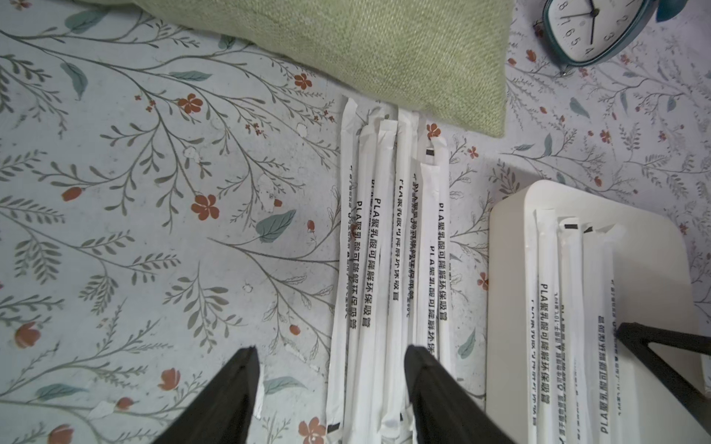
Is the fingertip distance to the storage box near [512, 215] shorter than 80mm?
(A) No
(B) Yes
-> A
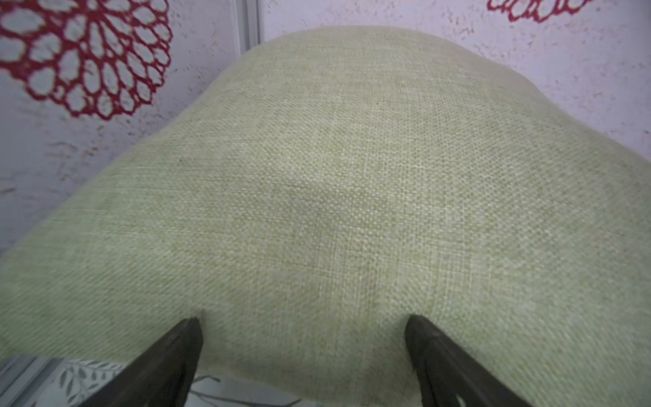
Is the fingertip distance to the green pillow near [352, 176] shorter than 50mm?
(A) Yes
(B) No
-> B
